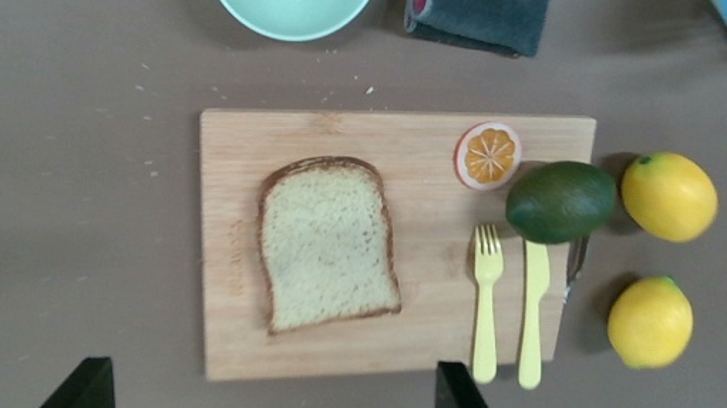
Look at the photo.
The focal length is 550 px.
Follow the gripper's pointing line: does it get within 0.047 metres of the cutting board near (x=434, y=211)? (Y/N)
N.
